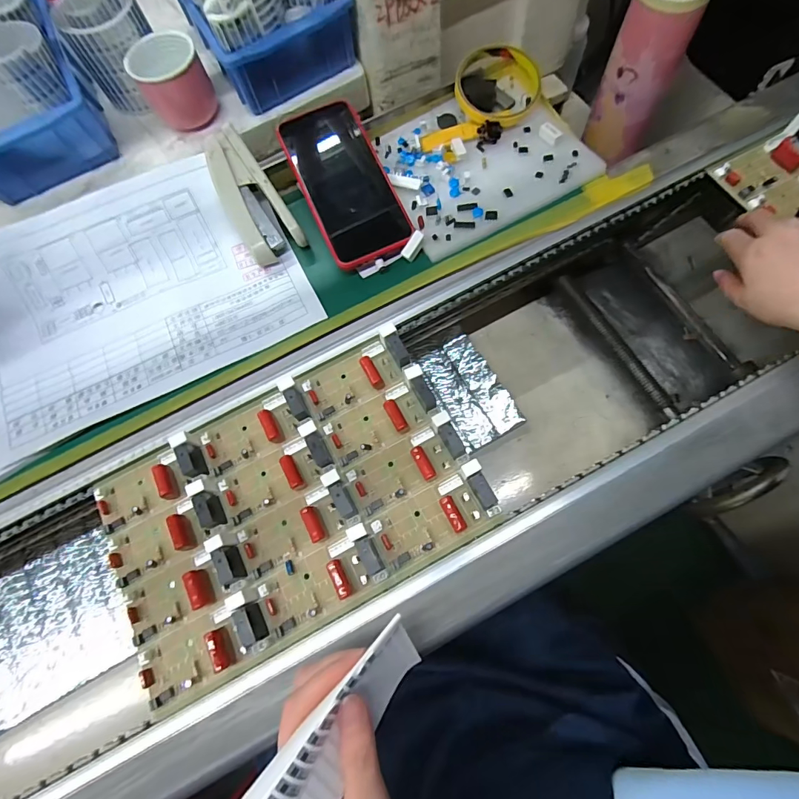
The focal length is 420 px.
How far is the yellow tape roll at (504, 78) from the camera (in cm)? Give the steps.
Opposite edges: (454, 87), (542, 87)
True size ~ 8.7 cm
Size in pixels = 542 - 454 = 88 px
Distance from the camera = focal length * true size / size in pixels = 420 * 8.7 / 88 = 41.5 cm
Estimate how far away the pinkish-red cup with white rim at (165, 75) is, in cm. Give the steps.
Opposite edges: (150, 34), (195, 131)
True size ~ 10.1 cm
Size in pixels = sqrt((195 - 150)**2 + (131 - 34)**2) = 107 px
Distance from the camera = focal length * true size / size in pixels = 420 * 10.1 / 107 = 39.6 cm
